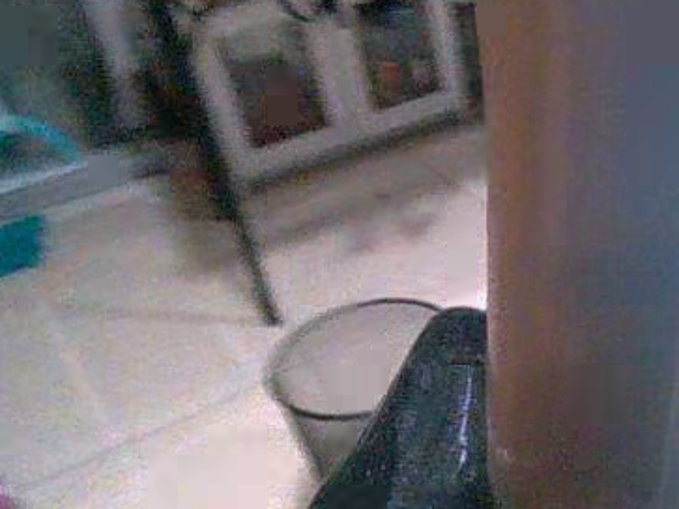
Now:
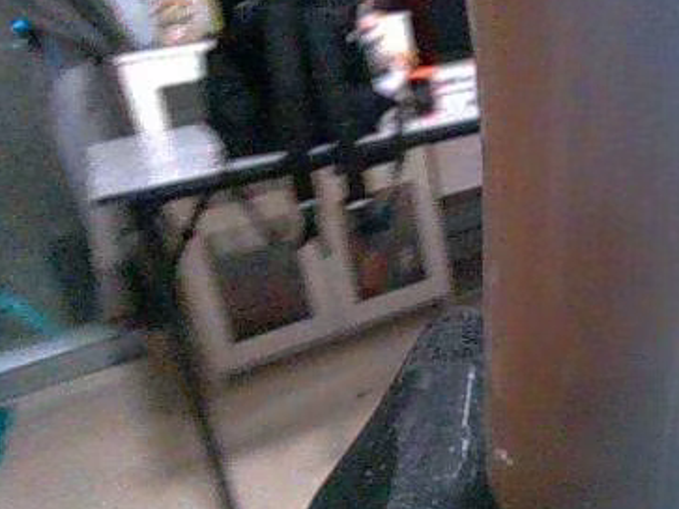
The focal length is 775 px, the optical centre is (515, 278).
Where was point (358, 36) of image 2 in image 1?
out of view
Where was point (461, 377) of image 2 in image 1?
on the gripper
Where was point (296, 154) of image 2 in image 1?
out of view
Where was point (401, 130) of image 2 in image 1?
out of view
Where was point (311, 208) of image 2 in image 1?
out of view
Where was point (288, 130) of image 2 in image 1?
out of view
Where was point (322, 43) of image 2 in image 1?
out of view
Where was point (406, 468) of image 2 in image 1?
on the gripper
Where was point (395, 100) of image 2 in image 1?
out of view
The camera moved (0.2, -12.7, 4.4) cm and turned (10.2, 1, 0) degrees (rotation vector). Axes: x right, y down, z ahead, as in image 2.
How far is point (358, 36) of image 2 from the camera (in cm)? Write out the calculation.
Match in image 1: out of view, so can't triangulate
Depth by eye ≈ 115.8 cm
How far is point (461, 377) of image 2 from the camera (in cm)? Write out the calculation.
Match in image 1: it moves with the camera, so can't triangulate
Depth by eye ≈ 6.9 cm
